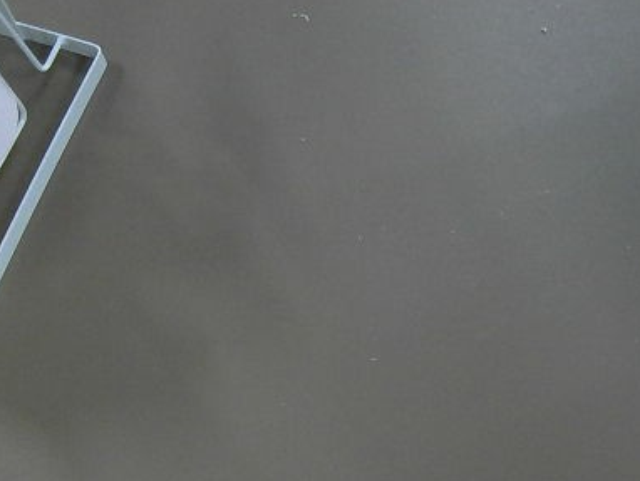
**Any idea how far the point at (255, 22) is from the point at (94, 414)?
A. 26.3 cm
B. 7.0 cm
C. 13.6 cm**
A

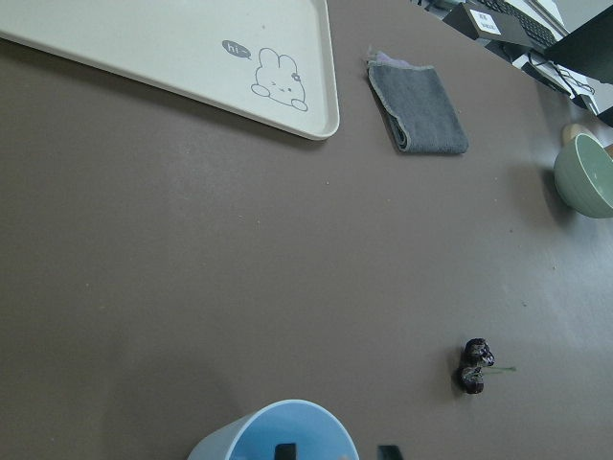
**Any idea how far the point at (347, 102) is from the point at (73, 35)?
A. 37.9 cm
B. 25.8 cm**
B

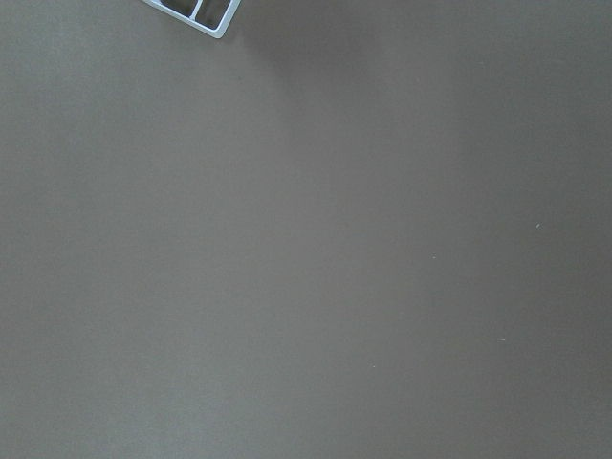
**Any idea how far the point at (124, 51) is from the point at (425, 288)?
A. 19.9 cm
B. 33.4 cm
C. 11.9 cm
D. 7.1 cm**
B

